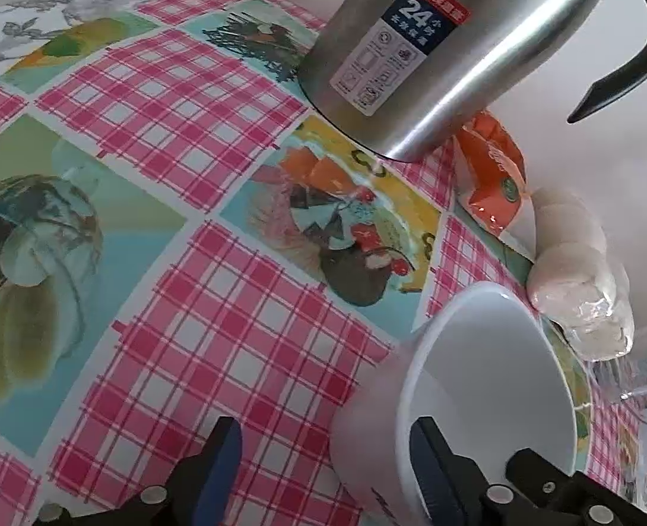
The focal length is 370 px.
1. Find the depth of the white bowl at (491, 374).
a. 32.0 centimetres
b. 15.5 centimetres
b
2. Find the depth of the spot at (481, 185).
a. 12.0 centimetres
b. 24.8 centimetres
b
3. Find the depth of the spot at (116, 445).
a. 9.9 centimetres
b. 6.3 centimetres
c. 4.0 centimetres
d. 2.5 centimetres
a
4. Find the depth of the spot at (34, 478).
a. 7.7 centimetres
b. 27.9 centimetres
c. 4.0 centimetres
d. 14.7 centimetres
a
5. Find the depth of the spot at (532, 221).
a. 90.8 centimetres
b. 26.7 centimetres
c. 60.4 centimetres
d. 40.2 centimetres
b
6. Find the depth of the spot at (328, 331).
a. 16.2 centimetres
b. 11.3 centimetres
a
